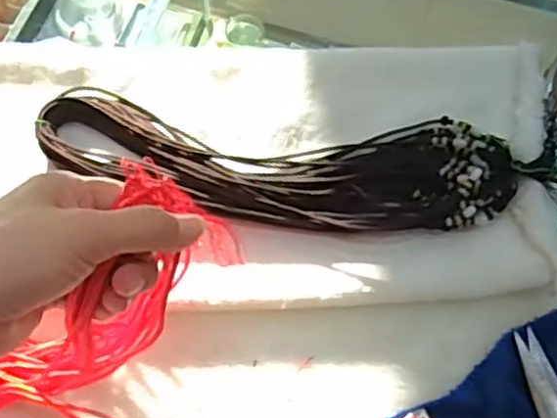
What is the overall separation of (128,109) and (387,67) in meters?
0.191

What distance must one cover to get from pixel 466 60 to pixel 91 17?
1.227 feet

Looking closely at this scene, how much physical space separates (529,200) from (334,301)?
145mm

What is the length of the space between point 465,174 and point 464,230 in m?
0.037

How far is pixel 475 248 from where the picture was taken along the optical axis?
1.486 feet

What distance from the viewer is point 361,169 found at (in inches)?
18.49

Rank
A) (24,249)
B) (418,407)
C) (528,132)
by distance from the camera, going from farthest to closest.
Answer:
1. (528,132)
2. (418,407)
3. (24,249)

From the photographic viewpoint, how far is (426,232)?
46.3cm

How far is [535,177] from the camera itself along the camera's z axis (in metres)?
0.466

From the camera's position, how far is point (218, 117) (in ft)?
1.603

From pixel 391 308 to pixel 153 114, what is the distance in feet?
0.694

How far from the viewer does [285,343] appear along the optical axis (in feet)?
1.459

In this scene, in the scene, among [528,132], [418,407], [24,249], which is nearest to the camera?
[24,249]

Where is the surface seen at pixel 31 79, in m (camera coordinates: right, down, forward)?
(-0.183, -0.096, 0.502)

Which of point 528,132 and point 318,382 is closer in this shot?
point 318,382

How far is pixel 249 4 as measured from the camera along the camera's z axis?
2.340 feet

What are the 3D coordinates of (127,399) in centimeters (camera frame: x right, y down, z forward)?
(-9.6, 12.2, 43.0)

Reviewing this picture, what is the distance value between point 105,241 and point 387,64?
298 mm

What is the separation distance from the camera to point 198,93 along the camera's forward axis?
0.498 meters

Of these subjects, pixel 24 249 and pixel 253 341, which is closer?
pixel 24 249

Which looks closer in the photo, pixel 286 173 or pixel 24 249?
pixel 24 249

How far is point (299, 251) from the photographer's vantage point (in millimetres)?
457

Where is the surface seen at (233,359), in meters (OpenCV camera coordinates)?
(-0.030, 0.098, 0.445)
